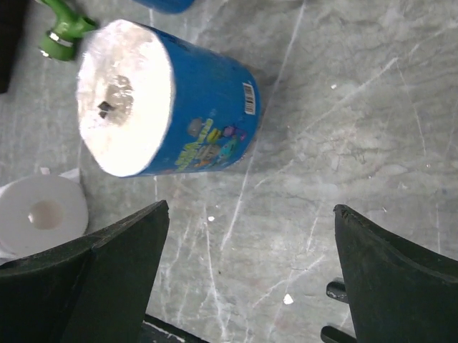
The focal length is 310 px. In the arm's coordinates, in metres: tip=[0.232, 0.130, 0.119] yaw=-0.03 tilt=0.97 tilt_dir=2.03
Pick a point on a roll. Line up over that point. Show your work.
Roll: at (31, 216)
Where the gripper would land: (335, 187)
Gap right in the picture: about -0.367 m
Gap up in the picture: about -0.053 m
Picture right, in the arm's axes = (cos(yaw), sin(yaw)) = (cos(-0.03), sin(-0.03)) = (1.000, -0.030)
Picture up, in the arm's axes = (-sin(yaw), cos(yaw)) = (0.030, 1.000)
Move = gap right * picture right + gap up * picture up = -0.367 * (1.000, -0.030) + (-0.053) * (0.030, 1.000) = (-0.369, -0.042) m
Goal = tip + move = (0.232, 0.130) + (-0.369, -0.042) = (-0.137, 0.088) m
Distance to move = sqrt((-0.369)^2 + (-0.042)^2) = 0.371 m
Lined up already (within 0.02 m)? 0.371 >= 0.02, so no
